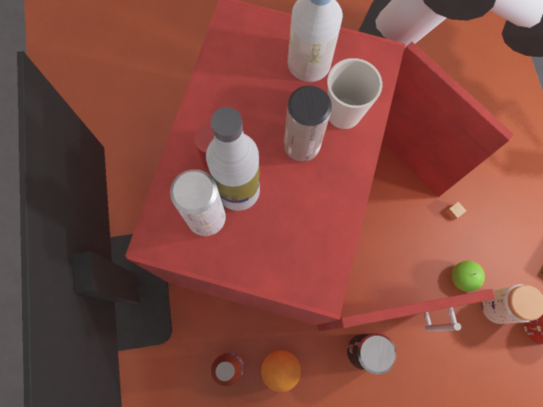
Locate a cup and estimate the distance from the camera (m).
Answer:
[352,90], 0.713 m

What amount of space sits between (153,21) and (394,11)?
1.878 feet

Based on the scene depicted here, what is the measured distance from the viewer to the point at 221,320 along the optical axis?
0.95 m

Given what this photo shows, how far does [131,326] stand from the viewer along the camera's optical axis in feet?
3.08

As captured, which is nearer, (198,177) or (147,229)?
(198,177)

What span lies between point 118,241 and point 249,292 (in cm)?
42.3

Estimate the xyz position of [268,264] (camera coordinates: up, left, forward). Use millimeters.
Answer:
(-84, 4, 673)

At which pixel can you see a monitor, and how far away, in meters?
[69, 276], 0.682 meters

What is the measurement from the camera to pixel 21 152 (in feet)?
1.96

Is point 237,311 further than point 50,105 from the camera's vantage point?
Yes

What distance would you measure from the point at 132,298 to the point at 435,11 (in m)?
0.69

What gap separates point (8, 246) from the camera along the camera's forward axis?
167.3 centimetres

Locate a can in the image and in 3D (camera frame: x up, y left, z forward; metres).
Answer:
(306, 122), at (0.096, -0.042, 0.585)

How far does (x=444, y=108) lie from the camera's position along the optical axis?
2.615 ft

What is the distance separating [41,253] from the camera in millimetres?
603

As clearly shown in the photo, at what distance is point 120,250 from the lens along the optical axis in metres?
0.98

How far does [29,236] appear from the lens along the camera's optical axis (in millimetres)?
577

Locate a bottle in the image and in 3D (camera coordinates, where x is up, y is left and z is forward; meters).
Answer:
(233,160), at (0.046, 0.040, 0.531)

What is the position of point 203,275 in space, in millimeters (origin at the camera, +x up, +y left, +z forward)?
(-97, 92, 668)

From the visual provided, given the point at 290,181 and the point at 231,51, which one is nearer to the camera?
the point at 290,181

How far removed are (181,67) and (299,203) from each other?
0.55m
